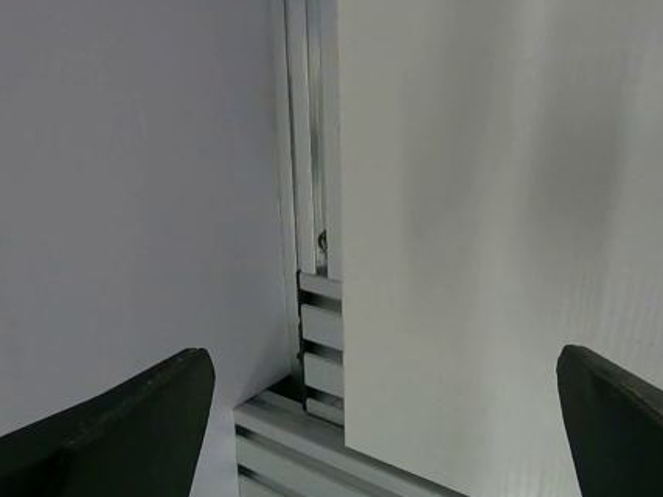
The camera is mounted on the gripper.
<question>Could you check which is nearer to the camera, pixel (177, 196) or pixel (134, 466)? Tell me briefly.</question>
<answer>Comparing pixel (177, 196) with pixel (134, 466), the nearer to the camera is pixel (134, 466).</answer>
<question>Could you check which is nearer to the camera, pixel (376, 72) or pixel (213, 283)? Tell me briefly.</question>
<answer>Comparing pixel (376, 72) with pixel (213, 283), the nearer to the camera is pixel (376, 72).</answer>
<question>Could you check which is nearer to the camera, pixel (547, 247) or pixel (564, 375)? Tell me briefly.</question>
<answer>Comparing pixel (547, 247) with pixel (564, 375), the nearer to the camera is pixel (564, 375).</answer>
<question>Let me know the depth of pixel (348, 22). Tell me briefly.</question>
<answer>The range from the camera to pixel (348, 22) is 25.1cm.</answer>
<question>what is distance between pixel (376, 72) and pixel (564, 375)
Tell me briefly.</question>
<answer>The 3D distance between pixel (376, 72) and pixel (564, 375) comes to 15.2cm.</answer>
